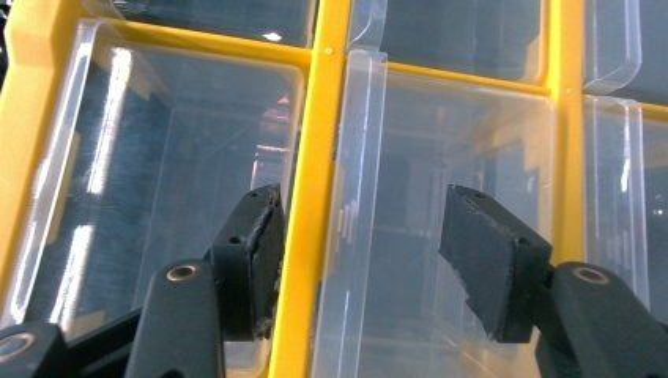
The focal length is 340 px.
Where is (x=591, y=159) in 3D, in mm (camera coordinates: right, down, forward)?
(98, -11, 129)

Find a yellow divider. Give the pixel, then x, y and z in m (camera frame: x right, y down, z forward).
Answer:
[315, 196], at (-0.006, 0.002, 0.120)

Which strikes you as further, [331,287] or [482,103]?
[482,103]

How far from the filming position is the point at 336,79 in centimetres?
12.6

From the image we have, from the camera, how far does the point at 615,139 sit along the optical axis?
12.7 centimetres

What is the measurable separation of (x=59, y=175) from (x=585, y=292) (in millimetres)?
146

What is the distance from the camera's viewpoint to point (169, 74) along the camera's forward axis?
0.440ft

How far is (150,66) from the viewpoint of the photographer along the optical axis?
5.13 inches

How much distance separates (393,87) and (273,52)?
47 mm

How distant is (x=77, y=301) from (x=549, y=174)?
17.8 centimetres

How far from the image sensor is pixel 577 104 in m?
0.13

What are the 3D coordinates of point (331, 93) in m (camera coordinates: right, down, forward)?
(-0.001, -0.035, 0.125)

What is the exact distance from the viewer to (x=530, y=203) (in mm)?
132

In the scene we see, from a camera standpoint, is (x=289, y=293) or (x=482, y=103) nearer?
(x=289, y=293)

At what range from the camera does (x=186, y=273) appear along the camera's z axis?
68 mm

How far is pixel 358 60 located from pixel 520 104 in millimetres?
67

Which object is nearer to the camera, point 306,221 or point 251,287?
point 251,287

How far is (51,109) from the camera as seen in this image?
11.1cm
